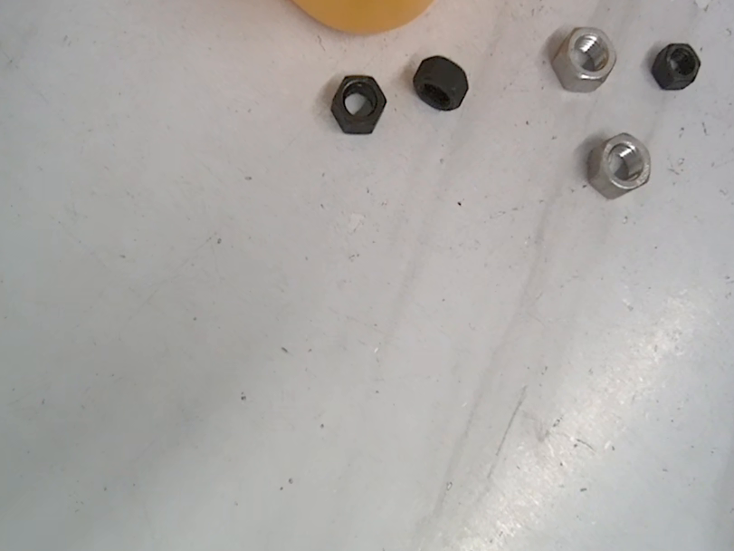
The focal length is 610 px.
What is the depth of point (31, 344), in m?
0.24
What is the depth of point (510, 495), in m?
0.26
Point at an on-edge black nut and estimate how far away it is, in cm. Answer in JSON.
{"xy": [443, 82], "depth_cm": 25.5}
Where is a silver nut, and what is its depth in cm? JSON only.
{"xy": [582, 63], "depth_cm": 28.2}
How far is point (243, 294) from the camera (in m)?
0.25
